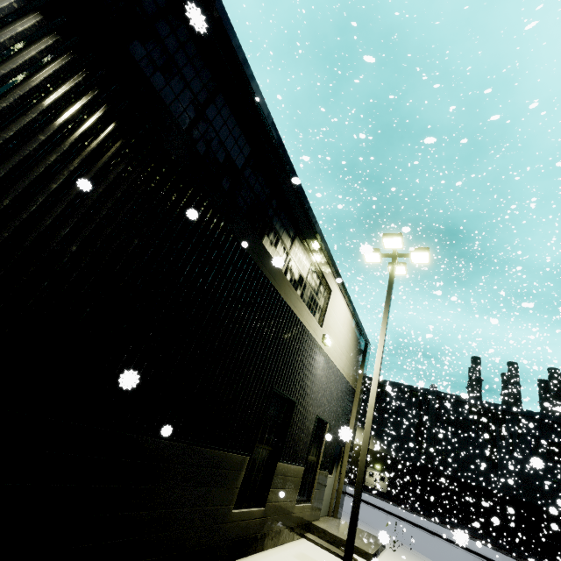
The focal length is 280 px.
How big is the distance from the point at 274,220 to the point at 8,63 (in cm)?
492

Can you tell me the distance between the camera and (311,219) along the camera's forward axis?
808 centimetres

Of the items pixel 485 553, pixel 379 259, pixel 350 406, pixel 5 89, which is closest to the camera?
pixel 5 89

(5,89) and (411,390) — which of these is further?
(411,390)

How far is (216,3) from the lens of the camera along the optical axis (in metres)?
4.52

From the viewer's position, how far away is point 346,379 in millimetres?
12156

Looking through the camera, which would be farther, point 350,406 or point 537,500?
point 537,500

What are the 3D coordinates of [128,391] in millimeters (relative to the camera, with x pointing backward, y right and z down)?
(-3672, -1991, 1452)

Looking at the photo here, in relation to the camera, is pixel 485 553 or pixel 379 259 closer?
pixel 379 259

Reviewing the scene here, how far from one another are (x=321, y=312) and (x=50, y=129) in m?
8.25

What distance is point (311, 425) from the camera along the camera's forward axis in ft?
29.6

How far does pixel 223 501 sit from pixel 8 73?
6.95 m

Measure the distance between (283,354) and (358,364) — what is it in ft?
25.6

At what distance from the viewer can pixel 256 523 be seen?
646cm

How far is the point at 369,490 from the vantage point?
108 feet

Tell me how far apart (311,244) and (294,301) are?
1922 millimetres

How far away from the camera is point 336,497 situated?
38.0 feet

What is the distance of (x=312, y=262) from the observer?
8883mm

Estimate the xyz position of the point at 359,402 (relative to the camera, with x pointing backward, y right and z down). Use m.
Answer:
(-13.56, 3.84, 5.91)

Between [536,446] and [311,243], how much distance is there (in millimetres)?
48827

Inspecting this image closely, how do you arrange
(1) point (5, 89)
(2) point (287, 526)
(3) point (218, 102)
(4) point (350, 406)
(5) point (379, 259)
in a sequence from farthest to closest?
(4) point (350, 406) → (5) point (379, 259) → (2) point (287, 526) → (3) point (218, 102) → (1) point (5, 89)

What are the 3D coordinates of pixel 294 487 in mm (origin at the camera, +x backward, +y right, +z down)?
(-8102, 392, 5988)

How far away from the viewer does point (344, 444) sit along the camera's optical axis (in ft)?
40.2
